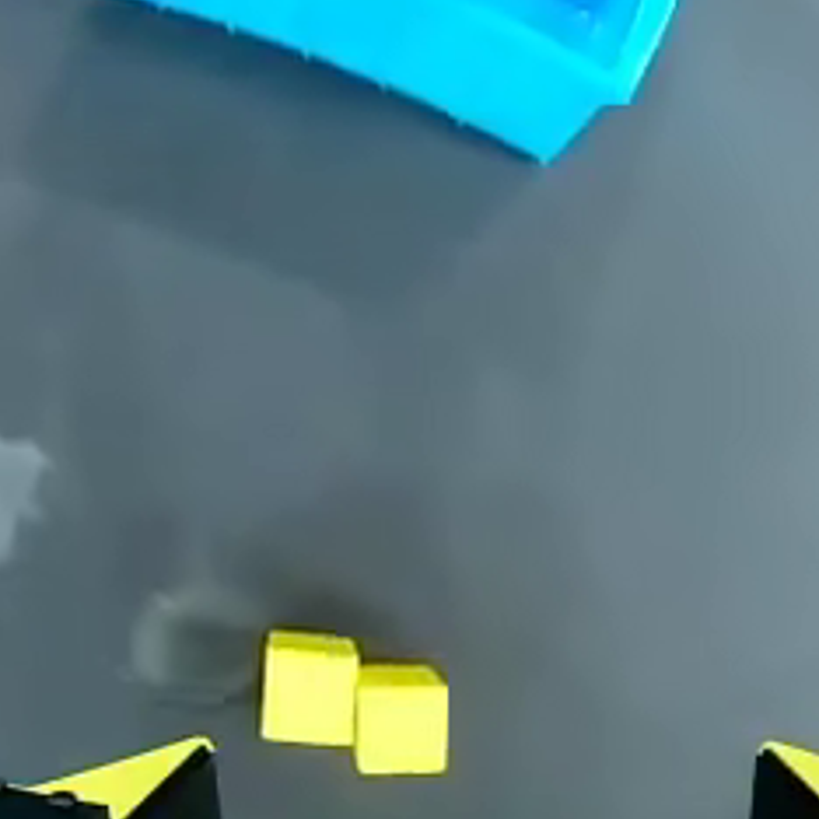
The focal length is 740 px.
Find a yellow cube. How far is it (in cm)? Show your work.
Position in the image: (397, 694)
Edge pixels: (358, 721), (446, 721)
Span in pixels = 446 - 358 = 88 px
Physical span ≈ 2.9 cm
Distance from the camera = focal length · physical span / span in pixels = 740 · 2.9 / 88 = 24.4 cm
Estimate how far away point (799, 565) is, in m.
0.31
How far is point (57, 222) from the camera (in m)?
0.23
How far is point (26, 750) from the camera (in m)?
0.23
